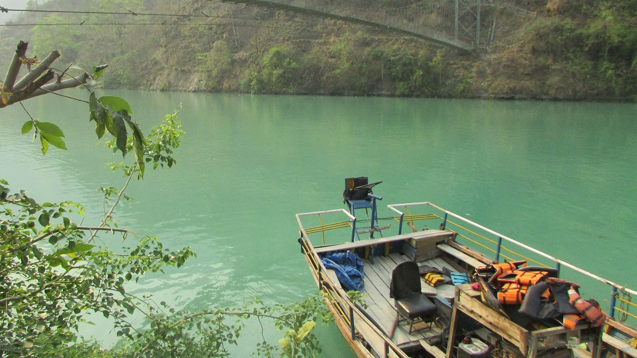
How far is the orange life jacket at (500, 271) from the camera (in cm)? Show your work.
Edge pixels: (476, 274), (527, 263)
Real span ≈ 35.5 cm
Apparent span = √((527 − 476)² + (274 − 263)²) = 52 px
Focal length ≈ 430 px
Depth = focal length × real span / apparent span = 430 × 35.5 / 52 = 293.6 cm
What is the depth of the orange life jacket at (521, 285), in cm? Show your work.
Edge pixels: (497, 278), (544, 278)
Real span ≈ 27.8 cm
Apparent span = 544 − 497 = 47 px
Depth = focal length × real span / apparent span = 430 × 27.8 / 47 = 254.3 cm
